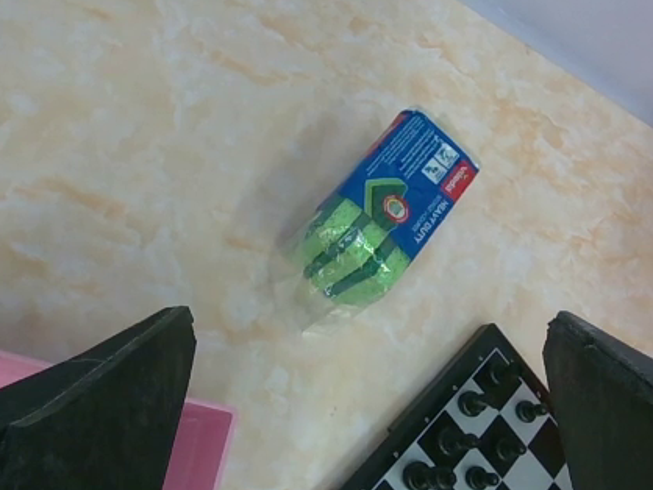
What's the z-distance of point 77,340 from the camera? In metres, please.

Its depth is about 0.353 metres.

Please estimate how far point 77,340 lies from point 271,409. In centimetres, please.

They're about 12.0 centimetres apart.

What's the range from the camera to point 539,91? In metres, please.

Somewhere near 0.560 metres.

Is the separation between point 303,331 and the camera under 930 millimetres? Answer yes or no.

yes

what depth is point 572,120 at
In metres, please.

Close to 0.564 metres.

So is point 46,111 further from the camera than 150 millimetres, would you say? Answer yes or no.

yes

